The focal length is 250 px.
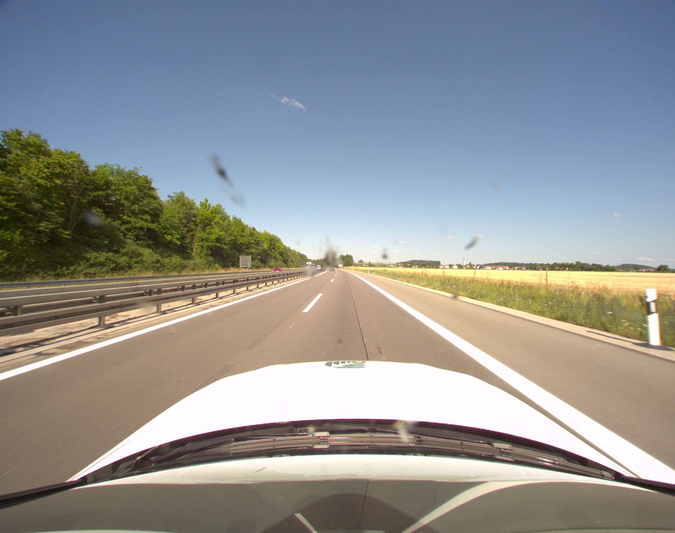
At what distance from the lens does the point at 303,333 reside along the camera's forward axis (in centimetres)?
571

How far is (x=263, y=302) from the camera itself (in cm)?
1097

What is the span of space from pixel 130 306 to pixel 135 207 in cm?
3470

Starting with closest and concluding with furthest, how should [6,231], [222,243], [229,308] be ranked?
[229,308] → [6,231] → [222,243]

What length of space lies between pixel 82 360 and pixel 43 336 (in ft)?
8.80

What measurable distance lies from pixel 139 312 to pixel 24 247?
20796mm

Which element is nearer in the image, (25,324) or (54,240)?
(25,324)

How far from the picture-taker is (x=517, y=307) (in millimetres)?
9137

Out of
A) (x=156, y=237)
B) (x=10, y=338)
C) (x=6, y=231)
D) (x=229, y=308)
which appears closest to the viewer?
(x=10, y=338)

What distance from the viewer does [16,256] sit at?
740 inches

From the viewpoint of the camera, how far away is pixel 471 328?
19.4 feet

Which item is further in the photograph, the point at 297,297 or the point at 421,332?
the point at 297,297

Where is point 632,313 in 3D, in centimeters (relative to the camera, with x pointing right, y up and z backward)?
(810, -135, -704)

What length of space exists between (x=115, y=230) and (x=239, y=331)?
3342 cm

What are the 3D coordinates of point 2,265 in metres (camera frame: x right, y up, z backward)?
(-24.66, -0.06, -18.31)

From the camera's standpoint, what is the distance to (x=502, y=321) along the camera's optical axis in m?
6.57

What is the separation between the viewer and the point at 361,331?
588cm

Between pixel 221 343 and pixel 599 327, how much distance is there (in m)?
8.78

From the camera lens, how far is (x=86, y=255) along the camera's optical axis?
956 inches

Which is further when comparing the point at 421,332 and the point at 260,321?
the point at 260,321

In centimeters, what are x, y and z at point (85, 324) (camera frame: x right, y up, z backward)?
(-689, -157, -679)

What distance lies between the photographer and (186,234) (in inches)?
1905

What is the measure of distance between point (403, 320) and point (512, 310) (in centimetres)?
407
